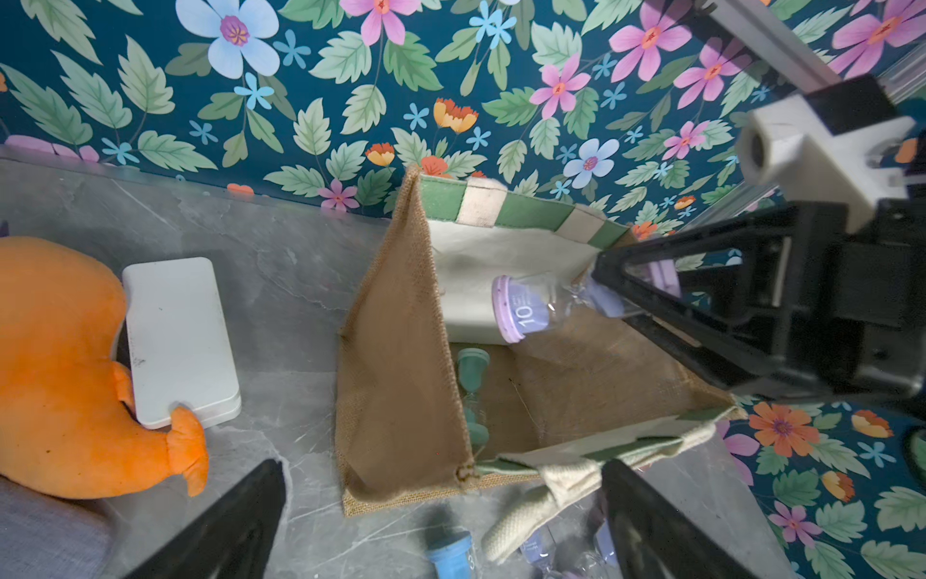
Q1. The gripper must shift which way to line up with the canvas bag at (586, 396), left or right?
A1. right

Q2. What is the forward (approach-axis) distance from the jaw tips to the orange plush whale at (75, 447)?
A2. 8.5 cm

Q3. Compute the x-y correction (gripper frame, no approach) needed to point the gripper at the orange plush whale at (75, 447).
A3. 24.8 cm left, then 9.6 cm down

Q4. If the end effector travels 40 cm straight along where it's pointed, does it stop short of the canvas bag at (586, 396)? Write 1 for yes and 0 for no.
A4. 0

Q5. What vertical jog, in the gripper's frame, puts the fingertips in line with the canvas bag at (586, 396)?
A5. 18.0 cm down

